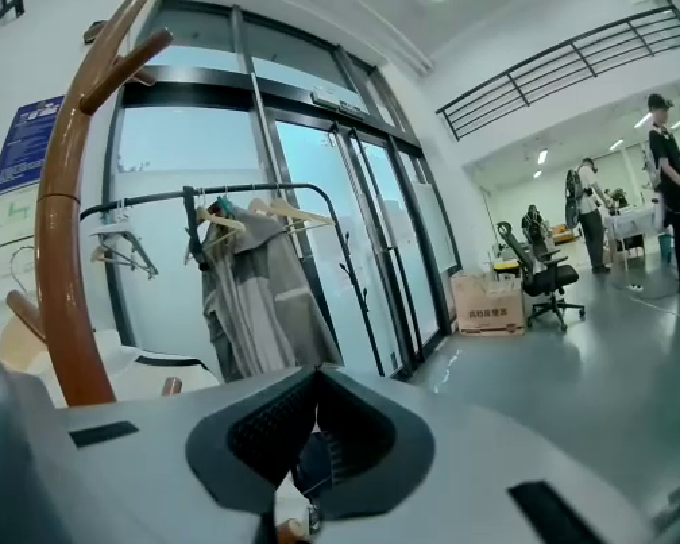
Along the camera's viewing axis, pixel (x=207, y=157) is 94 centimeters out.
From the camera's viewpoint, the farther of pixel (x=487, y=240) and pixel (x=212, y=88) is pixel (x=487, y=240).
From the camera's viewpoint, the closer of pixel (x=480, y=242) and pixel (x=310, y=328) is pixel (x=310, y=328).
